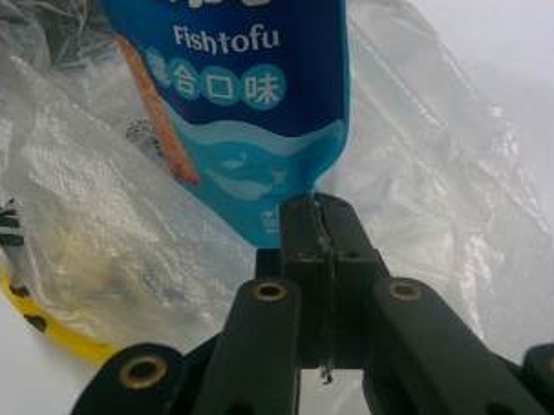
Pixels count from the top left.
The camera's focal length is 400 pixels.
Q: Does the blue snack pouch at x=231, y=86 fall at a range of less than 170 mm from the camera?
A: Yes
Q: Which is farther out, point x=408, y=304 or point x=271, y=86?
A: Point x=271, y=86
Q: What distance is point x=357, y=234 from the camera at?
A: ~90 mm
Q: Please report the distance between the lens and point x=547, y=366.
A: ~55 mm
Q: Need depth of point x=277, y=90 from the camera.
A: ~132 mm
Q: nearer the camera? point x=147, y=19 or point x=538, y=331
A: Point x=147, y=19
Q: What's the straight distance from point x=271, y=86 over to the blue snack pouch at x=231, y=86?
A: ~14 mm
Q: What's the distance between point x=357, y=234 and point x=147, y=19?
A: ~103 mm
